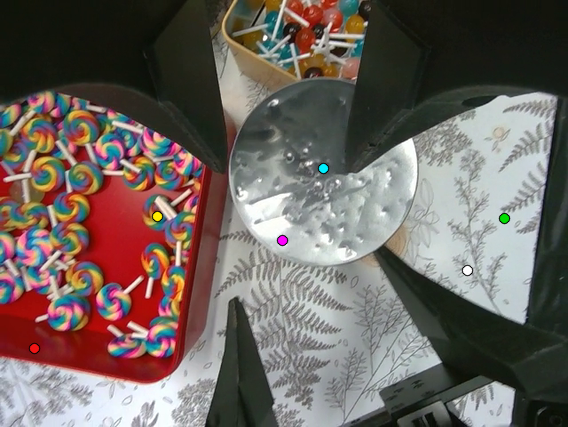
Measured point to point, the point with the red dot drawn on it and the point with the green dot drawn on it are 33.3 centimeters apart.
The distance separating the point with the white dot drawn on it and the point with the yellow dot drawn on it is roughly 23.1 centimeters.
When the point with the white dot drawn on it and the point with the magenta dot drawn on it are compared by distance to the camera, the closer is the point with the magenta dot drawn on it.
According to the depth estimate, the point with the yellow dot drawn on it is 25.4 centimeters from the camera.
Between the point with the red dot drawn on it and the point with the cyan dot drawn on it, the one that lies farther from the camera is the point with the red dot drawn on it.
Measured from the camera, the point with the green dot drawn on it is 25.3 centimeters away.
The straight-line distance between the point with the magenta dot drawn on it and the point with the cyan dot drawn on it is 3.7 centimeters.
